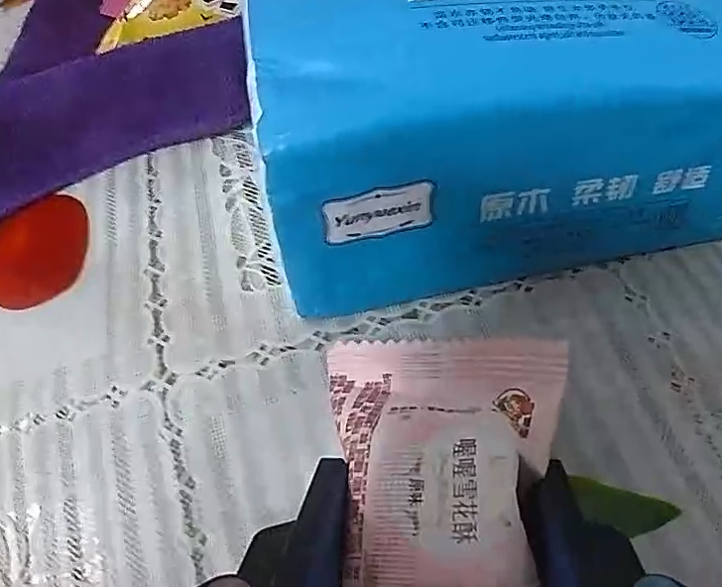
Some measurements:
[INFO] depth to the pink packet at pixel (449, 507): 10.2 cm
[INFO] Euclidean distance the pink packet at pixel (449, 507) to the tissue pack at pixel (530, 128): 7.5 cm
[INFO] depth of the purple towel at pixel (102, 109): 18.1 cm
[INFO] depth margin point (198, 219) over the tissue pack at pixel (530, 128): 6.0 cm
